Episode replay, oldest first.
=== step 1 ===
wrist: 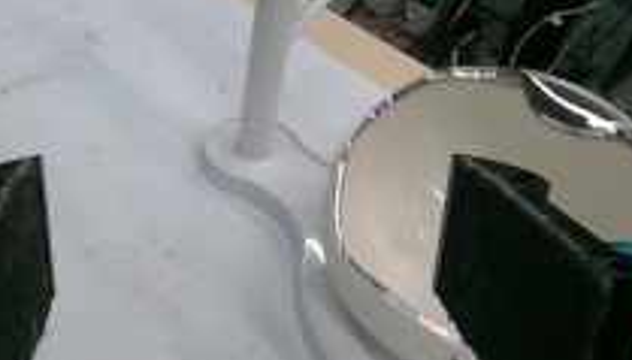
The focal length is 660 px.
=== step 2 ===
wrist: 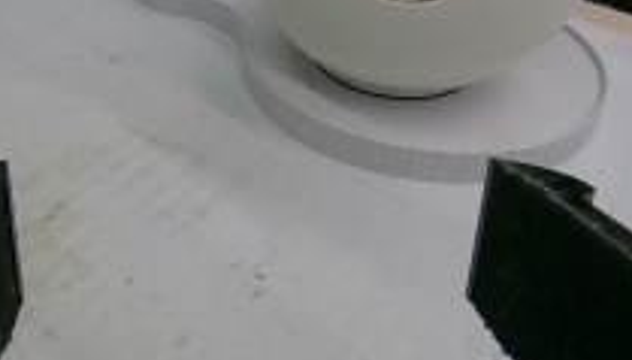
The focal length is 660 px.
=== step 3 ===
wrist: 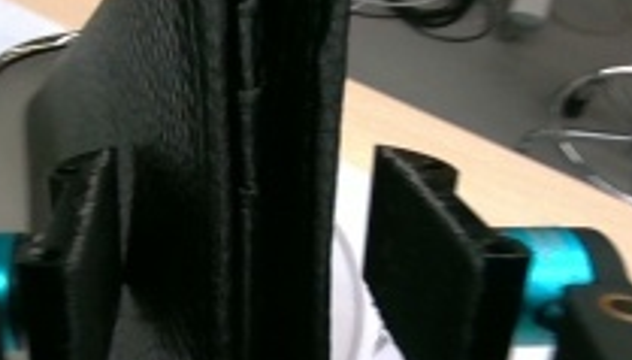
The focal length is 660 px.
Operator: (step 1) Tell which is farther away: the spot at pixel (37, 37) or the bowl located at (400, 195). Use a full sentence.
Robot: Of the spot at pixel (37, 37) and the bowl located at (400, 195), the more distant from the viewpoint is the spot at pixel (37, 37).
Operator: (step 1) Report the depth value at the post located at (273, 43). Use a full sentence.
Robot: From the look of it, the post located at (273, 43) is 13.1 inches from the camera.
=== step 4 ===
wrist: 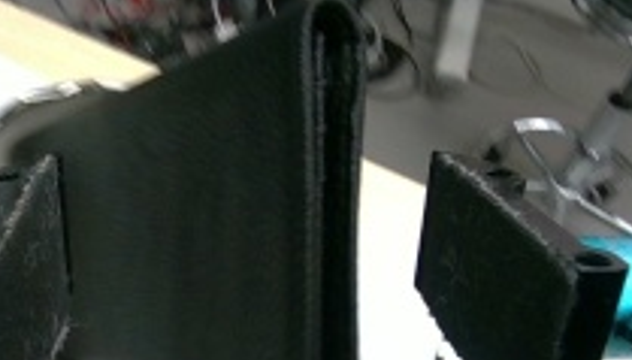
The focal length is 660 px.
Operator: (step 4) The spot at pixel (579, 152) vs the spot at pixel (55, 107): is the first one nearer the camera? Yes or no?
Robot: no
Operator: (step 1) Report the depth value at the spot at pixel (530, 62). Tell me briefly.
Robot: The spot at pixel (530, 62) sits 67.2 inches from the camera.
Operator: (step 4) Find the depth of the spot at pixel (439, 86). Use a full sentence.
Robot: The depth at the spot at pixel (439, 86) is 63.9 inches.
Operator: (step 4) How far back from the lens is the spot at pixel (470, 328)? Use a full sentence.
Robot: Looking through the camera, the spot at pixel (470, 328) is about 4.1 inches away.
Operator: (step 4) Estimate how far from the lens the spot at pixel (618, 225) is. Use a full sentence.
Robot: Along the camera's viewing axis, the spot at pixel (618, 225) is 53.6 inches out.
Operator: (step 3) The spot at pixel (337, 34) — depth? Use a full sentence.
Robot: The spot at pixel (337, 34) appears at a camera distance of 3.3 inches.
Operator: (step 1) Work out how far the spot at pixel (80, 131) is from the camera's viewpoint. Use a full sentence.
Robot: Measured from the camera, the spot at pixel (80, 131) is 15.4 inches away.
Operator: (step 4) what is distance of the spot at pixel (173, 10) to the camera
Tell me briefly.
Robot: The spot at pixel (173, 10) sits 64.9 inches from the camera.
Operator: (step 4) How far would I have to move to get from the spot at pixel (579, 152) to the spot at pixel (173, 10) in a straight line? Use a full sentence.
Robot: A straight line from the spot at pixel (579, 152) to the spot at pixel (173, 10) would be 38.2 inches long.
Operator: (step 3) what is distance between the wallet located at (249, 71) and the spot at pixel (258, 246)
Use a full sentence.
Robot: The real-world distance between the wallet located at (249, 71) and the spot at pixel (258, 246) is approximately 0.9 inches.
